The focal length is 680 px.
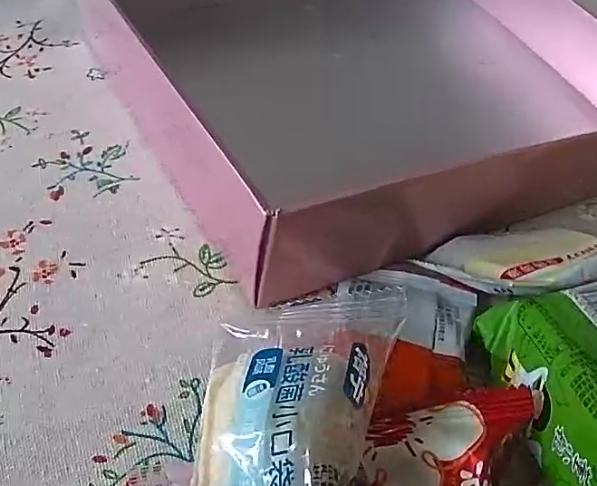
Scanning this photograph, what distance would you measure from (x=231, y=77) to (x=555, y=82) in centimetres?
18.6

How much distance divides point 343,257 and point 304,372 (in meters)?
0.078

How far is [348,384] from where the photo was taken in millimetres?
150

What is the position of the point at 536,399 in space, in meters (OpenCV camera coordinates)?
(0.066, 0.041, 0.174)

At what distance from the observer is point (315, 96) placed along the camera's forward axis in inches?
12.29

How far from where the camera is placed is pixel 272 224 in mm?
192

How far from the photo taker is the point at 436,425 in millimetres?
165

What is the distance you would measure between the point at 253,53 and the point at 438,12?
0.133m

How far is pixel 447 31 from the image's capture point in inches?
14.89

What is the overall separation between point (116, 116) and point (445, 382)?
0.182 metres

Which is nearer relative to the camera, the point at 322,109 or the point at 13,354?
the point at 13,354

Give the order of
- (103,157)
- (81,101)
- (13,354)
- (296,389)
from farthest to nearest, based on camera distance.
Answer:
(81,101) → (103,157) → (13,354) → (296,389)

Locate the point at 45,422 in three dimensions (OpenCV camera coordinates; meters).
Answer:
(-0.076, 0.052, 0.186)

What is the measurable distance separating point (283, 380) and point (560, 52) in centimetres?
30.8

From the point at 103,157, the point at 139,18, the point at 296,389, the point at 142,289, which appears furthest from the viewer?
the point at 139,18

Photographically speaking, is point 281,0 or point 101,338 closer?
point 101,338

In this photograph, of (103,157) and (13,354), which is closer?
(13,354)

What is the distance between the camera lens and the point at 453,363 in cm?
19.4

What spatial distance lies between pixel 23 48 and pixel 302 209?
204 mm

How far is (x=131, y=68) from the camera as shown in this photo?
26.0 centimetres

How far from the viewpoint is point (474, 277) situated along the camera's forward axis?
226mm

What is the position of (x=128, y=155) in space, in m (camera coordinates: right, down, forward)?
(-0.068, -0.037, 0.268)

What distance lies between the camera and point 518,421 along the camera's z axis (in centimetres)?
16.7
